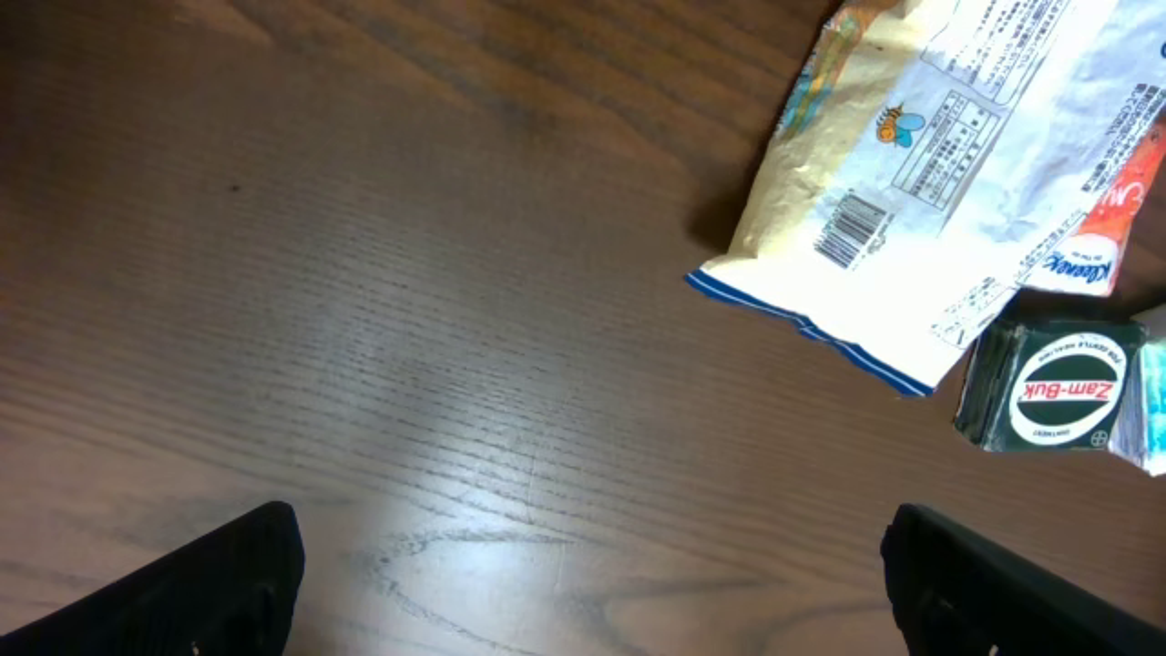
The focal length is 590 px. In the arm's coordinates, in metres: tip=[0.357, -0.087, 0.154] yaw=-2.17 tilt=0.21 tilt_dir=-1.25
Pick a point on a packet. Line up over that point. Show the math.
Packet: pixel (973, 106)
Spot straight below the gripper: (536, 298)
Gap right in the image ≈ 0.152 m
Gap up in the image ≈ 0.077 m
Image right, in the arm's axes = (cos(yaw), sin(yaw)) = (cos(-2.17), sin(-2.17)) = (-0.564, -0.826)
Image up, in the arm's axes = (-sin(yaw), cos(yaw)) = (0.826, -0.564)
Move = gap right × image right + gap up × image up = 0.152 × (-0.564, -0.826) + 0.077 × (0.826, -0.564) = (-0.022, -0.169) m
New position = tip + move = (0.357, -0.087) + (-0.022, -0.169) = (0.335, -0.256) m
Distance to move = √((-0.022)² + (-0.169)²) = 0.170 m
Lined up to begin with (within 0.02 m)? 0.170 ≥ 0.02, so no
